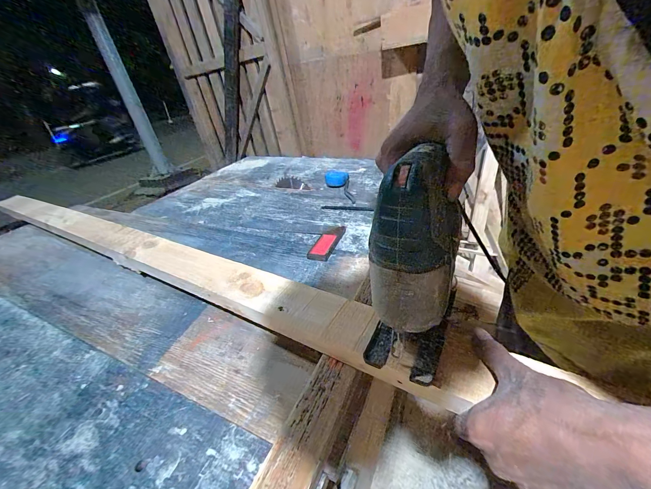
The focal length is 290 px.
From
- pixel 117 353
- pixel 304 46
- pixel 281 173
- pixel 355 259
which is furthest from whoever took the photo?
pixel 304 46

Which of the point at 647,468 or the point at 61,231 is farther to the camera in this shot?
the point at 61,231

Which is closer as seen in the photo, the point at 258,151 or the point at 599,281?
the point at 599,281

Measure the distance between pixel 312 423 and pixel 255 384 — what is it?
104 mm

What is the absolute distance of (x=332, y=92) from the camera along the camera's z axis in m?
1.691

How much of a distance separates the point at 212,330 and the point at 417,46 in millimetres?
1515

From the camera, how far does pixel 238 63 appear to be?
1706 millimetres

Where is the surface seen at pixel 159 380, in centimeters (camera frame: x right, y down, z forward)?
(-21.4, 17.6, 37.1)

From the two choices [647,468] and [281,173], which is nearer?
[647,468]

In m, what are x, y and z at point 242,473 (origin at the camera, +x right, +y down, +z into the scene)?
(-0.080, 0.220, 0.277)

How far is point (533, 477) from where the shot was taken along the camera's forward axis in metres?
0.205

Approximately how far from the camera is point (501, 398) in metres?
0.235

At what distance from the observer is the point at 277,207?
78.7cm

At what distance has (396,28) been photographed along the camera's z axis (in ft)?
4.447

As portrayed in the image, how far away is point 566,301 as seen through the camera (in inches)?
10.98

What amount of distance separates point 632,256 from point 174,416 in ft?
1.470

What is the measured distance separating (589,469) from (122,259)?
0.664 metres

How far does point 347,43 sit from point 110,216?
1383 mm

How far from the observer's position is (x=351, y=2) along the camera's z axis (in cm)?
140.4

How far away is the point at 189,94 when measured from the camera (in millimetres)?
2071

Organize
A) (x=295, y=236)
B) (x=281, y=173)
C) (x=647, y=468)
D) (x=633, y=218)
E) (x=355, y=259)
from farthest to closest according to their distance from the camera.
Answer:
(x=281, y=173)
(x=295, y=236)
(x=355, y=259)
(x=633, y=218)
(x=647, y=468)

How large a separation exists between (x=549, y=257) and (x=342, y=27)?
5.458ft

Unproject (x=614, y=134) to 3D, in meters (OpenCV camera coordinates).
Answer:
(0.165, -0.062, 0.163)
